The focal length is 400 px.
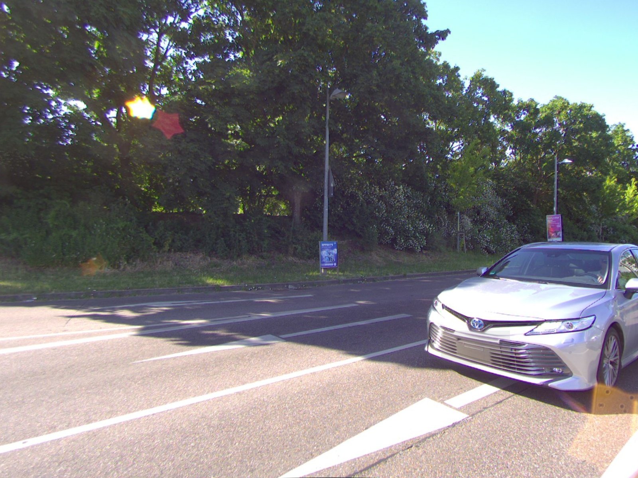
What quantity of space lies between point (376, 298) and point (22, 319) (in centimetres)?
698

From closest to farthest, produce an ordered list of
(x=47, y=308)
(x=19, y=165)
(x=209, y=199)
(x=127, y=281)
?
(x=47, y=308), (x=127, y=281), (x=209, y=199), (x=19, y=165)

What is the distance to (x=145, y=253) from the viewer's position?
1302 centimetres

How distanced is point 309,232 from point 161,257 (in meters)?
7.54

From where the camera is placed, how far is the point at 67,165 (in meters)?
15.7

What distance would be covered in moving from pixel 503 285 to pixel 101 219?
12649 millimetres

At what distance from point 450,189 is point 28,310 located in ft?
82.5

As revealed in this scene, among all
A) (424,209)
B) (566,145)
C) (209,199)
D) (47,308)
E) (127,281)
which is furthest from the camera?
(566,145)

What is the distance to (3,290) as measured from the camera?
30.2ft

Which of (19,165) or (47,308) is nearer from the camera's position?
(47,308)

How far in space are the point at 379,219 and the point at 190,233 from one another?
9.71 meters

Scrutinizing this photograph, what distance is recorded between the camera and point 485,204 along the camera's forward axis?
25.9 metres

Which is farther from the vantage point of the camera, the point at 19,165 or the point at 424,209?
the point at 424,209

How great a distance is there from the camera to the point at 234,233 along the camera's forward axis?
49.2ft

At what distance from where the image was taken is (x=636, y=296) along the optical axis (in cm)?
421

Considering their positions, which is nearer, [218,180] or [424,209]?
[218,180]

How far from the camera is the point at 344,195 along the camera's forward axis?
19.8m

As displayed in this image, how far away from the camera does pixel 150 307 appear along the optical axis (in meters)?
8.29

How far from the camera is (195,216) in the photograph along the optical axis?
1684cm

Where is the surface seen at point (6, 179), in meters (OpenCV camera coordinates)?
(-11.43, -2.11, 14.91)

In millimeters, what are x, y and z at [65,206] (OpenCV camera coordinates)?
(-8073, -1001, 12953)

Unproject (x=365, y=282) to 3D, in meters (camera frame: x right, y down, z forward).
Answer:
(1.55, 1.38, 13.18)

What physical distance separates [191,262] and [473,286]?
10757 millimetres
